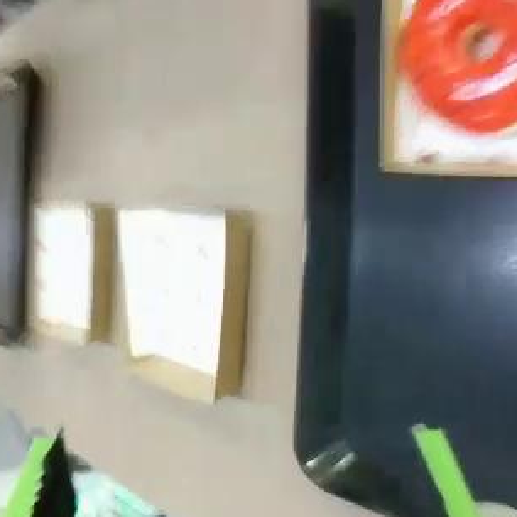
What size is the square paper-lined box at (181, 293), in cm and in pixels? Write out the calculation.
Real size ~ 14.4 cm
Opposite edges: (178, 391), (185, 211)
Size in pixels = sqrt((185 - 178)**2 + (391 - 211)**2) = 180 px
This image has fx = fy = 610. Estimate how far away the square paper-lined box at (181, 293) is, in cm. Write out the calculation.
Distance = focal length * real size / size in pixels = 610 * 14.4 / 180 = 48.8 cm
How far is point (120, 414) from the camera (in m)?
0.59
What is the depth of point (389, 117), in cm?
31.6
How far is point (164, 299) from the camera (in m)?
0.51
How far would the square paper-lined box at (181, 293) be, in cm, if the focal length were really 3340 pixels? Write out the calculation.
Distance = focal length * real size / size in pixels = 3340 * 14.4 / 180 = 267.2 cm
